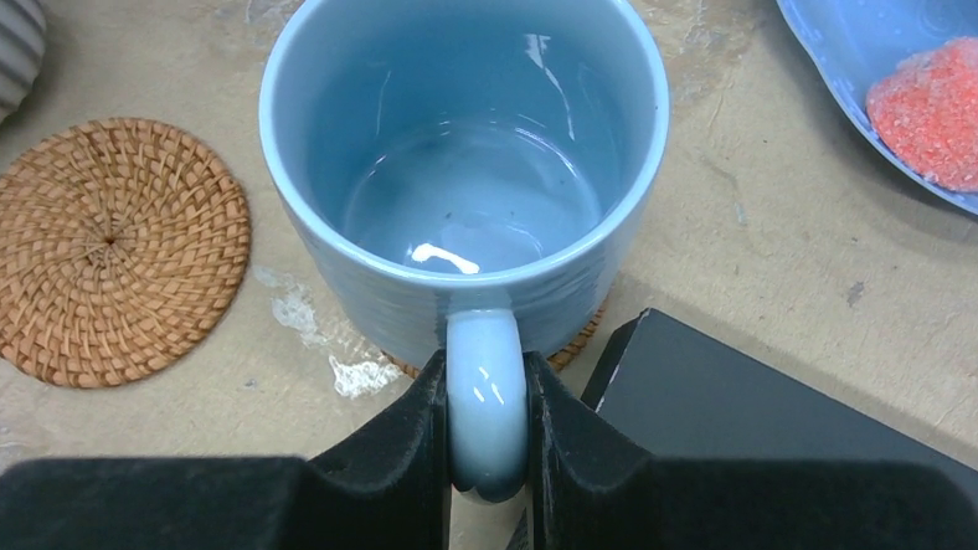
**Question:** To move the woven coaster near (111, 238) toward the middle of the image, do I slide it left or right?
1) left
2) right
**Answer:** 2

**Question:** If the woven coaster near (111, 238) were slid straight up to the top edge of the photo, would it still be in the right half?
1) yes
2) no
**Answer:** 2

